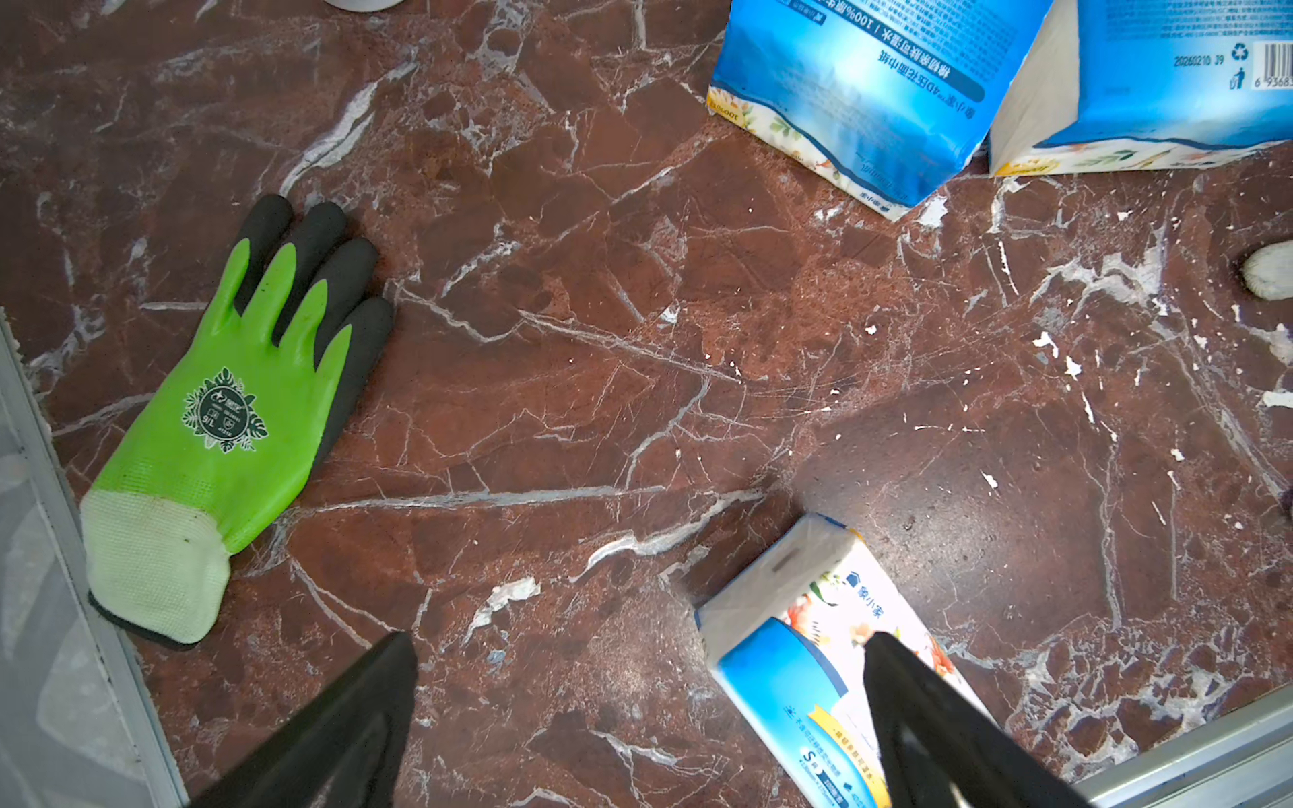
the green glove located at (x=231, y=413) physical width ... 9.4 cm
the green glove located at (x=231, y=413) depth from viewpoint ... 25.4 cm
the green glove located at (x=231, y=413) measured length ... 22.9 cm
